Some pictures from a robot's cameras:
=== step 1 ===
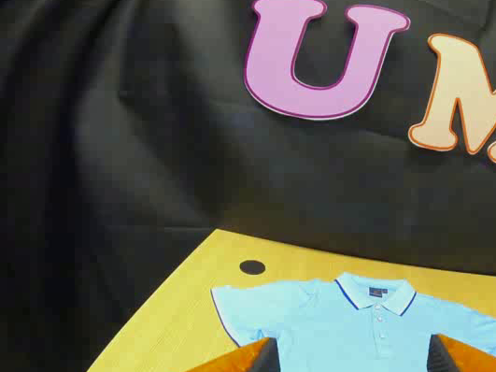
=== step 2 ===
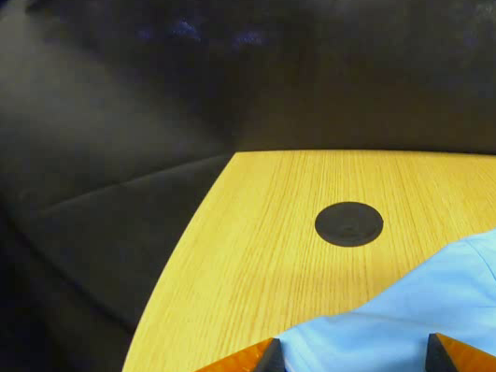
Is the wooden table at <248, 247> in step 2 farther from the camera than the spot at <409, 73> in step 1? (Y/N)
N
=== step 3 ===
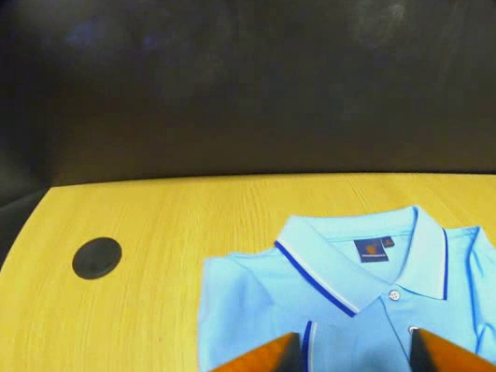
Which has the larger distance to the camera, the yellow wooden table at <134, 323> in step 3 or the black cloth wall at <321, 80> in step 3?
The black cloth wall
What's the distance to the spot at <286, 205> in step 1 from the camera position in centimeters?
About 64.7 centimeters
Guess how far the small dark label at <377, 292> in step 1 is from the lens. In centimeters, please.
About 47.5 centimeters
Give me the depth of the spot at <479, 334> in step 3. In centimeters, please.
About 14.0 centimeters
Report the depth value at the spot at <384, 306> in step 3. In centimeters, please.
About 17.8 centimeters
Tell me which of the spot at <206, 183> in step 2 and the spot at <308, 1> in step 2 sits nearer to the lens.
The spot at <308, 1> in step 2
